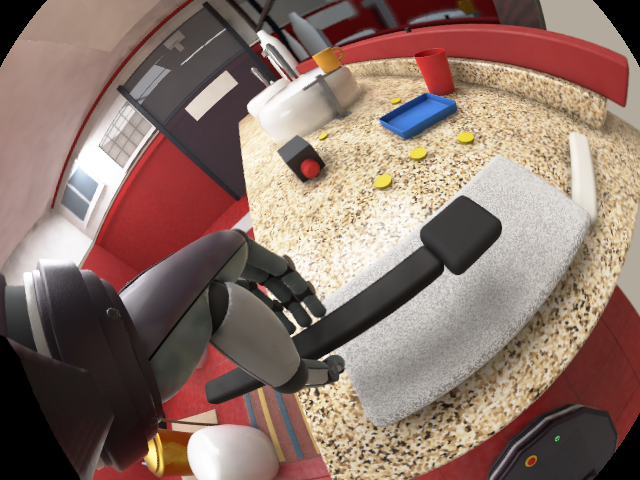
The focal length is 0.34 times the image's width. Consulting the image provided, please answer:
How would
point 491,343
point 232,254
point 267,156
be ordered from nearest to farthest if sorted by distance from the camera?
point 232,254 → point 491,343 → point 267,156

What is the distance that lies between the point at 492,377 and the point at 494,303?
9.3cm

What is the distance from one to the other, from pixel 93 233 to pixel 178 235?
180.0 cm

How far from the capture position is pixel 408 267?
158mm

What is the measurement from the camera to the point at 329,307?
264 mm

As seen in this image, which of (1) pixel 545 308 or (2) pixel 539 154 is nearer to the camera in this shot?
(1) pixel 545 308

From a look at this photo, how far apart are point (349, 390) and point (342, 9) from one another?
150.7 cm

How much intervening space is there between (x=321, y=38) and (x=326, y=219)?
157.0cm

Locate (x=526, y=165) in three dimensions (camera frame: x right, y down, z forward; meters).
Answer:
(0.356, -0.128, 0.242)

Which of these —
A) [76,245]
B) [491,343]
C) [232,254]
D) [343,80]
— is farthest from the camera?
[76,245]

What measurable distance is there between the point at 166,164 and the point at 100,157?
3.897 feet

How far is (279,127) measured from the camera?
76.4 centimetres

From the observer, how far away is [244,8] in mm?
1353

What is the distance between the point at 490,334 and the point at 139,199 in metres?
3.880

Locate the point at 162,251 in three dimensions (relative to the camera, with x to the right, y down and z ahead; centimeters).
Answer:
(-281.6, 20.6, 321.8)

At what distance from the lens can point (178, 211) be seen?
9.705 ft

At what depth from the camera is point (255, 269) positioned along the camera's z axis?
0.163 meters

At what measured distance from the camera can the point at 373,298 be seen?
0.159 meters

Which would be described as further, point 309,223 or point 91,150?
point 91,150

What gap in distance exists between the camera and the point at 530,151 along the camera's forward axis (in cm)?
24.5

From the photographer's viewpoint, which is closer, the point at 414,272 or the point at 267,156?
the point at 414,272

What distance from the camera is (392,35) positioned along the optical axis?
0.548m

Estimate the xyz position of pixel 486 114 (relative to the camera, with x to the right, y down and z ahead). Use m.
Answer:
(0.387, -0.291, 0.345)
